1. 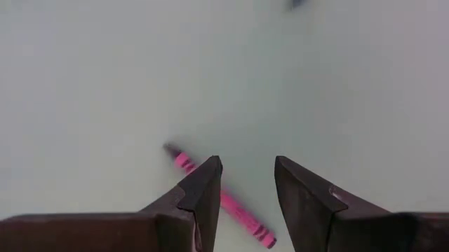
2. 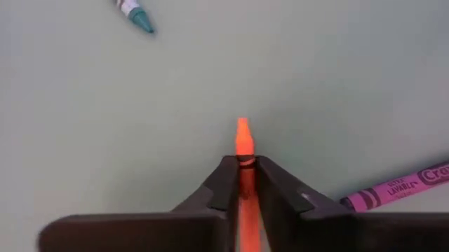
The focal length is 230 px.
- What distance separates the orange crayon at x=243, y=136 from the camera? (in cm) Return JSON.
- {"estimate_cm": 10.7}
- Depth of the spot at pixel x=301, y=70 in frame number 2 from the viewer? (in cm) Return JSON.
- {"estimate_cm": 11.0}
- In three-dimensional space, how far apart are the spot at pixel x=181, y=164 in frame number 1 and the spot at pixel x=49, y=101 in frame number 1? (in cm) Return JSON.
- {"estimate_cm": 11.4}
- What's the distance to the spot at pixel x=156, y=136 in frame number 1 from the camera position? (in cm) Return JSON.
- {"estimate_cm": 16.6}
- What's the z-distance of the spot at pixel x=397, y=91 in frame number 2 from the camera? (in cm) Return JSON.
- {"estimate_cm": 10.8}
